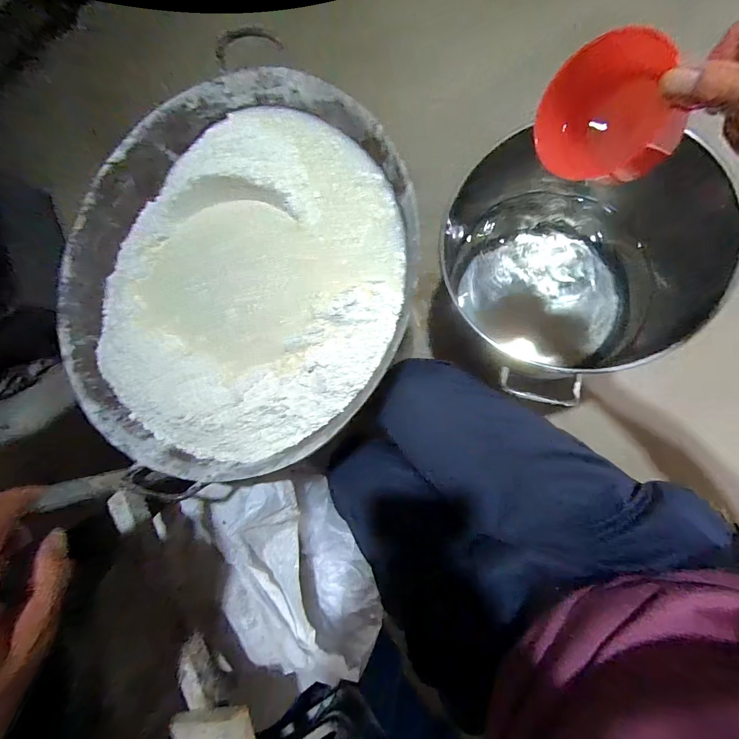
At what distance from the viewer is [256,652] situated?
1.725 feet

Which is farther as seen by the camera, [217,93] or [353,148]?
[217,93]

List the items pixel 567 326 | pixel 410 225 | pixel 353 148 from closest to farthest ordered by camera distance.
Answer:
pixel 410 225
pixel 353 148
pixel 567 326

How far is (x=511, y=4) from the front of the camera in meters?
0.945

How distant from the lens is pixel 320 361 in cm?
41.7

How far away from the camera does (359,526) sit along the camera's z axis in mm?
563

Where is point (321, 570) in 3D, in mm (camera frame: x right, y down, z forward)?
(-83, 347, 620)

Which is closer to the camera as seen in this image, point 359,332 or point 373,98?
point 359,332

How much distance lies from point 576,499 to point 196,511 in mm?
532

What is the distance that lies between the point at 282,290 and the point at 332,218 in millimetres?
111

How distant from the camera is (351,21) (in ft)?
3.305

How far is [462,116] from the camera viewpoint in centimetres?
109.9

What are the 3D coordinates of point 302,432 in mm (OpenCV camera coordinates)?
(-83, 78, 441)

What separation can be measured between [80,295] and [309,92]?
44.5 cm

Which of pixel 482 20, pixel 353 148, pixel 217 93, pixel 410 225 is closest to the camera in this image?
pixel 410 225

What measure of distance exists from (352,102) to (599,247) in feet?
1.741

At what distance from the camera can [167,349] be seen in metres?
0.475

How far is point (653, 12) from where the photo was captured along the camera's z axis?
0.851 m

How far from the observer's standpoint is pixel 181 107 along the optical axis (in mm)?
516

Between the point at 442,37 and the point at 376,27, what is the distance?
19.0 centimetres

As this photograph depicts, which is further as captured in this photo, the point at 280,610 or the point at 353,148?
the point at 280,610

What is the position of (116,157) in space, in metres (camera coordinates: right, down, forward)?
(-0.381, -0.319, 0.541)

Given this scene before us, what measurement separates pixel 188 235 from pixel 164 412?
24.1 centimetres
